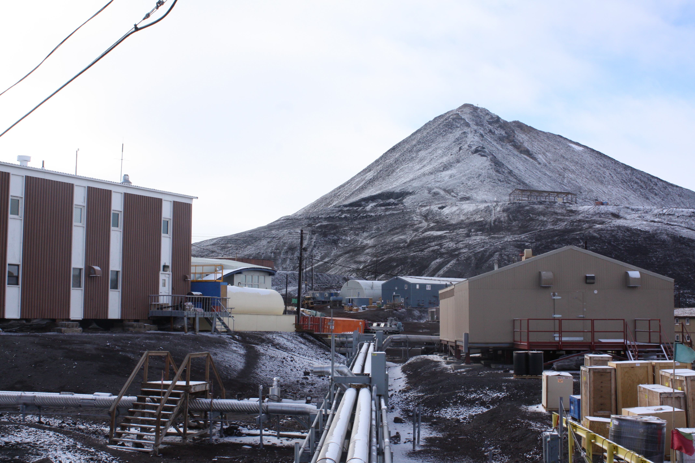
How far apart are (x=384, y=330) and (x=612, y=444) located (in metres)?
40.9

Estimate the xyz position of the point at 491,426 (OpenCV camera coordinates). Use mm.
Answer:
(3567, 4829, 15414)

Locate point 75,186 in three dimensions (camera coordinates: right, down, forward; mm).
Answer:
(-13969, -2334, 32031)

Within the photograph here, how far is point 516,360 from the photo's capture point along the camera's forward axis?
21.3 m

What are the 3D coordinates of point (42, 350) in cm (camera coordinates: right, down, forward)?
(-1098, 428, 2248)

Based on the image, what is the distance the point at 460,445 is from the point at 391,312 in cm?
6074

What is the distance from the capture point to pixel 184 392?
14445 mm

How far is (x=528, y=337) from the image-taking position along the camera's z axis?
82.7 feet

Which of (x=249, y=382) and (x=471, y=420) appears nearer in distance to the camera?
(x=471, y=420)

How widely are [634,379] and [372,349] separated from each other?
625 inches

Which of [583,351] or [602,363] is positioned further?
[583,351]

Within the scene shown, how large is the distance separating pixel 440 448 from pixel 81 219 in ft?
80.3

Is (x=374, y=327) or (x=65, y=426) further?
(x=374, y=327)

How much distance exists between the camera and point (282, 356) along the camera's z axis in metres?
31.7

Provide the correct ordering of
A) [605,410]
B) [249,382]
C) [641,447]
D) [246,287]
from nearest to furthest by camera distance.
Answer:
[641,447]
[605,410]
[249,382]
[246,287]

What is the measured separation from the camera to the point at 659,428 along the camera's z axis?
30.9ft

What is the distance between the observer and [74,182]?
105 ft

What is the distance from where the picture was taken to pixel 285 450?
46.7 ft

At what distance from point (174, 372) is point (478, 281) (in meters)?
14.1

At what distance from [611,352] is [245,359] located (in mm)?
15849

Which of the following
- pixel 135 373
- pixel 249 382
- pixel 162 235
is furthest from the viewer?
pixel 162 235

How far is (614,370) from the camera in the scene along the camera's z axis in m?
11.7

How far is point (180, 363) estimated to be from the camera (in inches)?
1009
